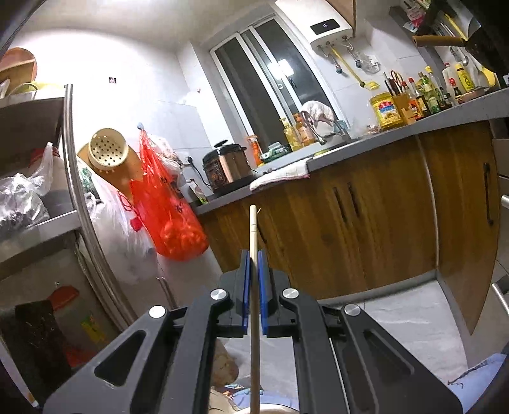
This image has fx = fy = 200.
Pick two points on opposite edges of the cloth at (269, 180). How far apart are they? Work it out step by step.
Real size ≈ 27.3 cm
Edge pixels: (249, 188), (307, 167)
Size in the image = √((307 − 249)² + (188 − 167)²) = 62 px
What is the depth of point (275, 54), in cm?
129.9
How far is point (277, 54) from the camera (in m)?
1.295
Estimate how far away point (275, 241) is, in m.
0.948
